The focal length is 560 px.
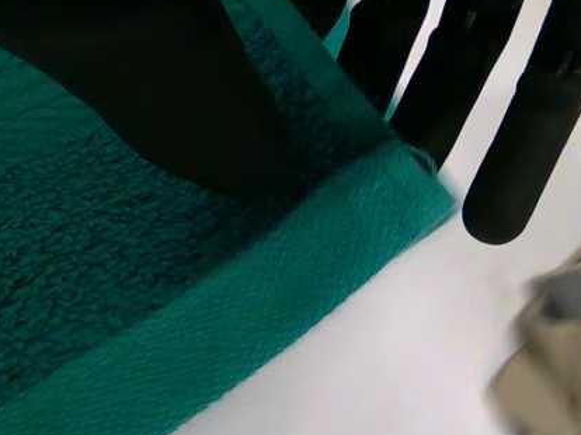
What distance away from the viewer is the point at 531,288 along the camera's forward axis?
0.309 m

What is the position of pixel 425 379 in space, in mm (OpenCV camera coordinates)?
(58, 70, 234)

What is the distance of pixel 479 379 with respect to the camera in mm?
256

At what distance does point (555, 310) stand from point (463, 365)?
2.98 inches

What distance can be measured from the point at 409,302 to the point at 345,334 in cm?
4.3

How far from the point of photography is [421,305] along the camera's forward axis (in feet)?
0.812

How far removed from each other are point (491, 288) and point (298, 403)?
14.2cm

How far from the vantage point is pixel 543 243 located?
336 millimetres

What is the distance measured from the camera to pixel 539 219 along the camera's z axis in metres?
0.341

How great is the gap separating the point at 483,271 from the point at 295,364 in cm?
13.5

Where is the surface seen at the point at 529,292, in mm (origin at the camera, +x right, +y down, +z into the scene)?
(137, 43, 306)

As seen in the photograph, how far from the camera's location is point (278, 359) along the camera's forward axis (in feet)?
0.634

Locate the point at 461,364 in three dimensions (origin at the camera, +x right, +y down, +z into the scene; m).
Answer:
(0.079, 0.068, 0.252)

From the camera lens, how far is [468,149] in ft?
1.035

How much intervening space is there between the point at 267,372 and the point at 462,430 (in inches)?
4.17

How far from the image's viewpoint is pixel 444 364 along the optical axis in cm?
24.5

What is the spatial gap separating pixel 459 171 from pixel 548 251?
8.7 cm

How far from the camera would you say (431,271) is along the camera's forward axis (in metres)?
0.259
